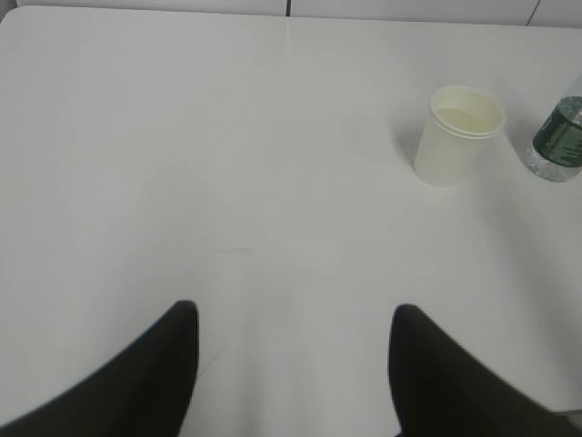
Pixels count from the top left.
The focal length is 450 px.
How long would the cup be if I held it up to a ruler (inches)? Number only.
3.9
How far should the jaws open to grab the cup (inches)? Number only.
2.3
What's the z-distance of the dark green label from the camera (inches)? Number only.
18.2
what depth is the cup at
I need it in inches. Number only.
17.9
